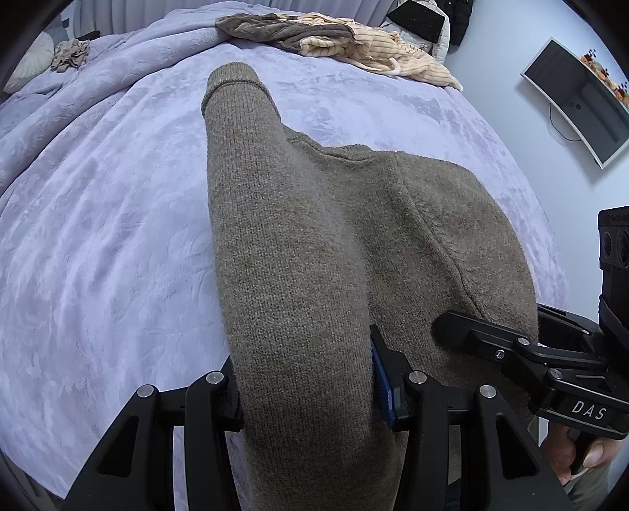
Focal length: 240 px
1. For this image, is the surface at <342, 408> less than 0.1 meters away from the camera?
Yes.
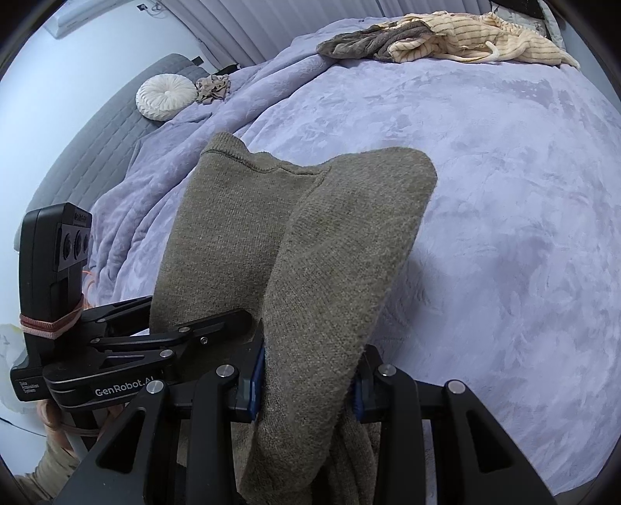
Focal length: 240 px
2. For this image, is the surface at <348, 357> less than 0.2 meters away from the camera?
Yes.
